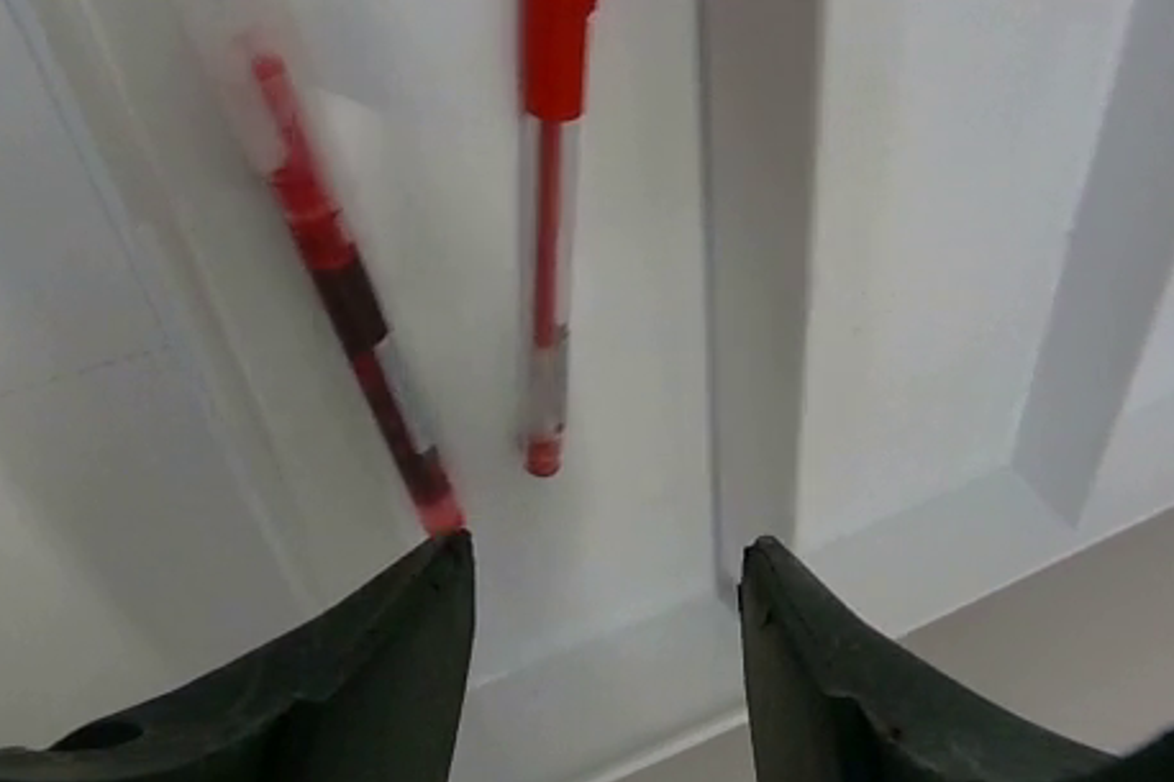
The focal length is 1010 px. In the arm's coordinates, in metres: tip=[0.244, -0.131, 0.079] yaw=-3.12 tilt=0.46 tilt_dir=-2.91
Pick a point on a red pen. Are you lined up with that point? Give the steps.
Red pen: pixel (554, 152)
Where the gripper would land: (460, 303)
Error right in the image ~ 0.021 m
Error up in the image ~ 0.029 m
Image right, in the arm's axes = (cos(yaw), sin(yaw)) = (cos(-3.12), sin(-3.12)) = (-1.000, -0.022)
Image up, in the arm's axes = (-sin(yaw), cos(yaw)) = (0.022, -1.000)
Move = error right * image right + error up * image up = 0.021 * (-1.000, -0.022) + 0.029 * (0.022, -1.000) = (-0.020, -0.029) m
Target = tip + move = (0.244, -0.131) + (-0.020, -0.029) = (0.224, -0.160) m
Length of the move = sqrt((-0.020)**2 + (-0.029)**2) = 0.035 m
Lined up (within 0.02 m)? 0.035 >= 0.02, so no
